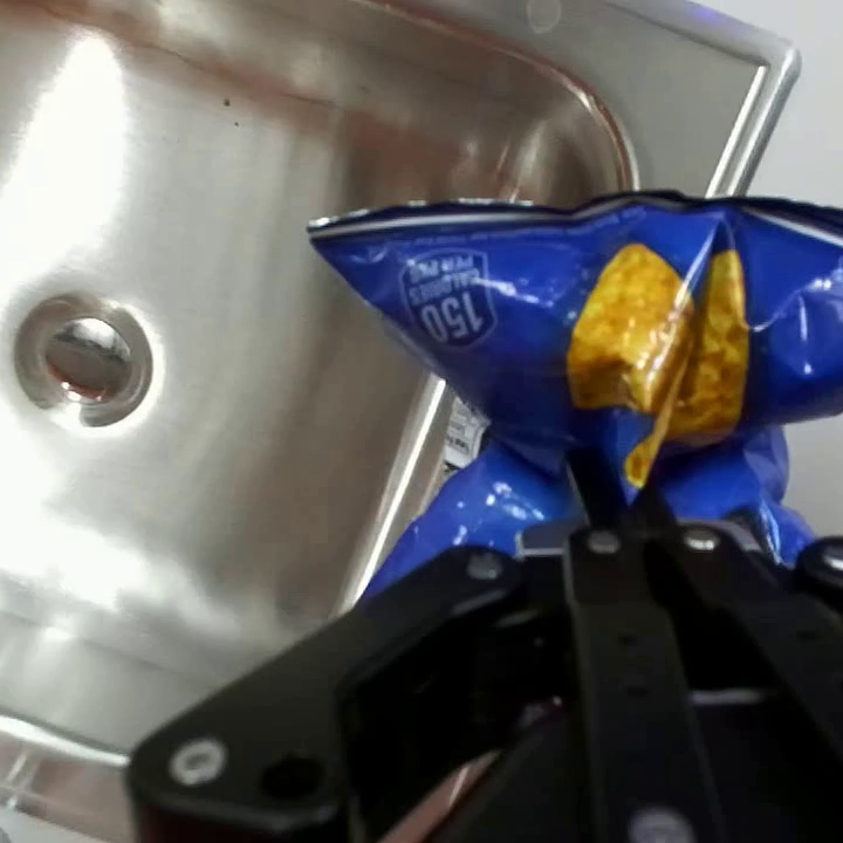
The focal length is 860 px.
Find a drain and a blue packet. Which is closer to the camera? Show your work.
Drain: pixel (83, 364), depth ≈ 41.0 cm
Blue packet: pixel (645, 323), depth ≈ 13.9 cm
Depths: 13.9 < 41.0
Closer to the camera: blue packet
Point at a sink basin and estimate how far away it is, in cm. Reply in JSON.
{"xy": [68, 423], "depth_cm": 41.5}
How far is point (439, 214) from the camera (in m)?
0.151
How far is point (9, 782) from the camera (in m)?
0.358
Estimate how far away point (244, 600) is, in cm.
42.8
